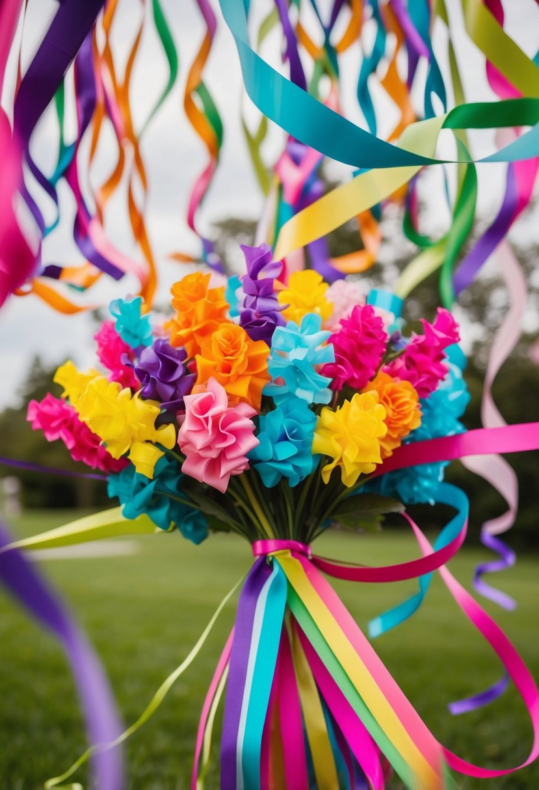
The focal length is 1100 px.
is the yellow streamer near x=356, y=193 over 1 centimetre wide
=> Yes.
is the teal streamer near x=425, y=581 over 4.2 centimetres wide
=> No.
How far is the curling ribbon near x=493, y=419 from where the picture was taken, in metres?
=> 1.038 metres.
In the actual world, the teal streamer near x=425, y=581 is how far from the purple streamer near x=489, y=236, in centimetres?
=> 32.0 centimetres.
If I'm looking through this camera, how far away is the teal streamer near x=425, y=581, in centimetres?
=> 97.7 centimetres.
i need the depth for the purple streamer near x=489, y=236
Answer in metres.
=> 1.009 metres.
